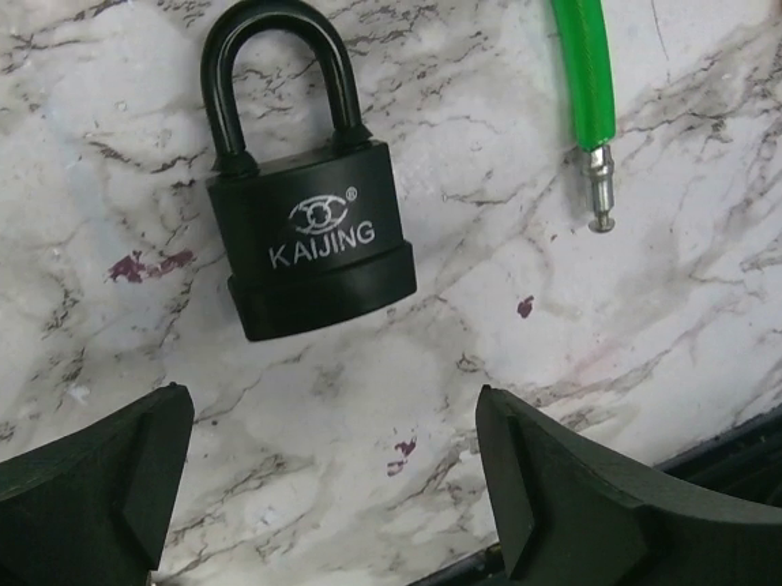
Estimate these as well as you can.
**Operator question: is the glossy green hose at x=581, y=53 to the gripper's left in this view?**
No

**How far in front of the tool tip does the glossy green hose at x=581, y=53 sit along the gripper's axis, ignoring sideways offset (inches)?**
Approx. 3.9 inches

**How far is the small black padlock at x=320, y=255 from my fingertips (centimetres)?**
Approx. 4.2 centimetres

